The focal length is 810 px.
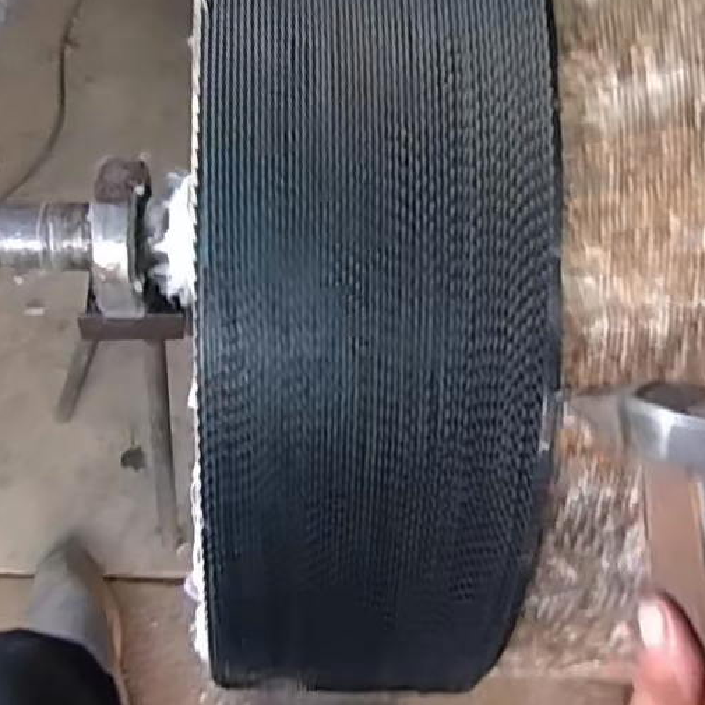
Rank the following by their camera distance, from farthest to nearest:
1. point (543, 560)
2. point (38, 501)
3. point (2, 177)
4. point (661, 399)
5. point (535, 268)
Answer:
point (2, 177), point (38, 501), point (543, 560), point (535, 268), point (661, 399)

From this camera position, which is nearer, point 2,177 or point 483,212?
point 483,212

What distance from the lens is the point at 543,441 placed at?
1.237 ft

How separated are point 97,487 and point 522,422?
730 mm

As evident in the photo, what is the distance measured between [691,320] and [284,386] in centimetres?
17.7

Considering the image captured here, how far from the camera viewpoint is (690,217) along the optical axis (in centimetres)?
36.0

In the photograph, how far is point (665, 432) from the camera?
1.034 feet

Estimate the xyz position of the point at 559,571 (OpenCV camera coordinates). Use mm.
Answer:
(98, 105, 422)

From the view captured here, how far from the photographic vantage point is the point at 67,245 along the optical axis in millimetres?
619

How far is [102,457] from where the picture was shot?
3.240 ft

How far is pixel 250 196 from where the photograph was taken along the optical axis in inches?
13.25

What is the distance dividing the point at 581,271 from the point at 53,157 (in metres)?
1.036

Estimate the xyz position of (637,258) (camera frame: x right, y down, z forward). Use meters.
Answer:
(0.119, -0.041, 0.360)

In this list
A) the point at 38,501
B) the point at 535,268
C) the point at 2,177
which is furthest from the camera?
the point at 2,177

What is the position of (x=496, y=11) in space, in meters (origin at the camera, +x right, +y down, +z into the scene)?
(0.062, -0.148, 0.349)

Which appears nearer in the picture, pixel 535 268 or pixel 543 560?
pixel 535 268

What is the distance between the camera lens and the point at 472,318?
0.355 m

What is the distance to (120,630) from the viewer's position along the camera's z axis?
90.6 cm

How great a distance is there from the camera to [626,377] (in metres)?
0.371

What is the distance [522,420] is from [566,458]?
32 millimetres

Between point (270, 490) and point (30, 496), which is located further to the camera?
point (30, 496)

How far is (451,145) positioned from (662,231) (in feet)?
0.315

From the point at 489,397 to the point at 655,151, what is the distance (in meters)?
0.126
